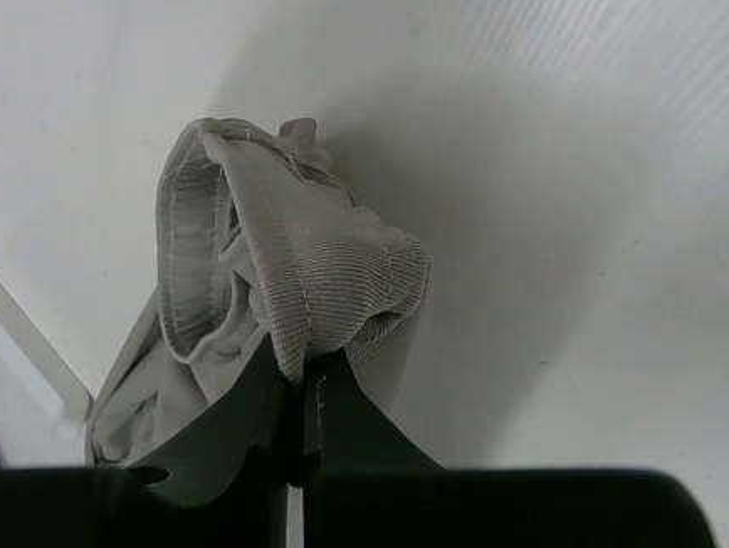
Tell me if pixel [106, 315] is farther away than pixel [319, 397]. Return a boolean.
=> True
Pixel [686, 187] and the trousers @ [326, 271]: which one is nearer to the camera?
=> The trousers @ [326, 271]
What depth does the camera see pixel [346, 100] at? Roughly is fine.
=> 26 cm
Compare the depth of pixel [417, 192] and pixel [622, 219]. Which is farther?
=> Pixel [417, 192]
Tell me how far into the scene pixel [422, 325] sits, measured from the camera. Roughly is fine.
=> 28 cm
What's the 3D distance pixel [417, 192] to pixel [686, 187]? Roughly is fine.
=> 9 cm
